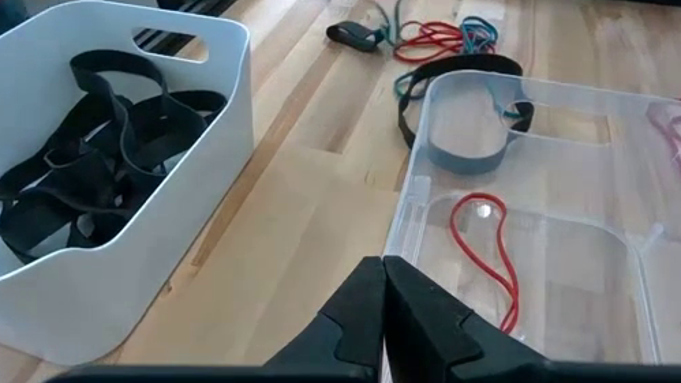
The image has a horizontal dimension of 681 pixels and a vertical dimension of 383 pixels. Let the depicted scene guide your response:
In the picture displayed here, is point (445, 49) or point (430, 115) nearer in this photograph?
point (430, 115)

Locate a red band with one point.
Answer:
(490, 247)

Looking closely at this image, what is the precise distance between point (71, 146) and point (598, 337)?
289 mm

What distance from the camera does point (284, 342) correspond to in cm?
21.0

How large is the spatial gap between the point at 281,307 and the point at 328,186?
89 mm

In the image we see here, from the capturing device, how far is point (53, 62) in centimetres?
28.4

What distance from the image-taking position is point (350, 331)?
0.067 metres

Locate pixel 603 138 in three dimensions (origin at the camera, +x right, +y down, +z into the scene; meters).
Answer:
(0.188, -0.038, 0.312)

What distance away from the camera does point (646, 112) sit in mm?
333

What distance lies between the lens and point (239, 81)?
0.822 ft

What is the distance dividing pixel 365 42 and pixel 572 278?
0.264 m

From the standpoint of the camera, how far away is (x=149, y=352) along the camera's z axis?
207 millimetres

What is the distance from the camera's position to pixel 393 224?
0.257 meters

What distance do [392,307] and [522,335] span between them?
15.4 centimetres

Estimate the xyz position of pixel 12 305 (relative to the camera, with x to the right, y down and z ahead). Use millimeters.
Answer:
(-114, 40, 153)

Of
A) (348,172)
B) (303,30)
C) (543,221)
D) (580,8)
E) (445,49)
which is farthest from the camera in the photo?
(580,8)

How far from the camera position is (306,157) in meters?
0.302

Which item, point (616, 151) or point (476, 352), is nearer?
point (476, 352)
